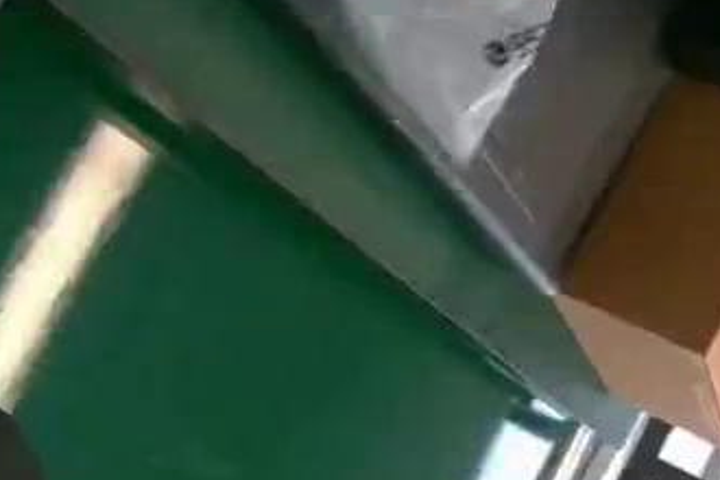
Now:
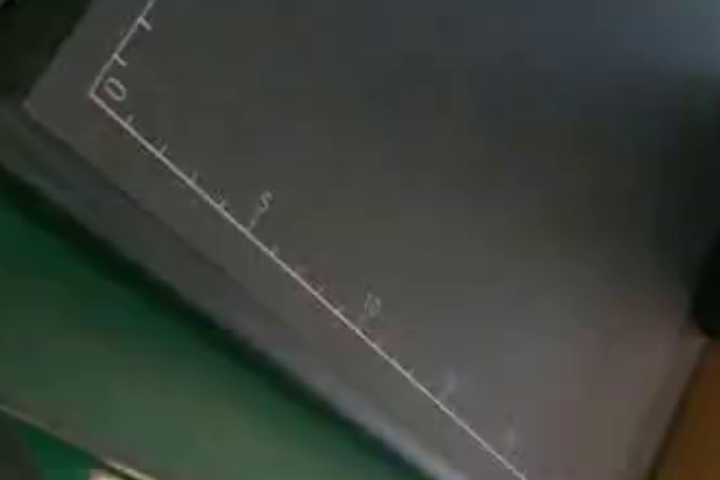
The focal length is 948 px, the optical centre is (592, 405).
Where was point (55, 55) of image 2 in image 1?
out of view
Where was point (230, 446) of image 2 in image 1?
[236, 76]
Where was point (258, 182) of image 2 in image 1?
out of view
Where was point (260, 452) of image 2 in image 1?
[261, 89]
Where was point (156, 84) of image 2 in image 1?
out of view
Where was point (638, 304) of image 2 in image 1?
[611, 21]
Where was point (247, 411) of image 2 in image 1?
[252, 46]
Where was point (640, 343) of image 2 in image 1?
[609, 61]
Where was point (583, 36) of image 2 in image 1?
out of view
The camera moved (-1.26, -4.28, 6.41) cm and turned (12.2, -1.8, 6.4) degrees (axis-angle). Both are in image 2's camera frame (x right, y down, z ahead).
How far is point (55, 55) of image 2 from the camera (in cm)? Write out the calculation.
Same point in image 1: out of view, so can't triangulate
Depth by eye: about 18.9 cm
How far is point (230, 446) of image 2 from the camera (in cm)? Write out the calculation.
Same point in image 1: (236, 76)
Lens distortion: small
Without the rotation = (236, 76) rotated by (-12.2, 1.8, -6.4) degrees = (263, 329)
Parallax in y = 329 - 446 = -117 px
Pixels from centre = 329 - 405 = -76 px
Depth = (focal length * move down - pixels from centre * move ahead) / parallax = (948 * (-4.28) - (-76) * 6.41) / (-117) = (-4057.44 - (-487.16)) / (-117) = -3570.28 / (-117) = 30.5 cm
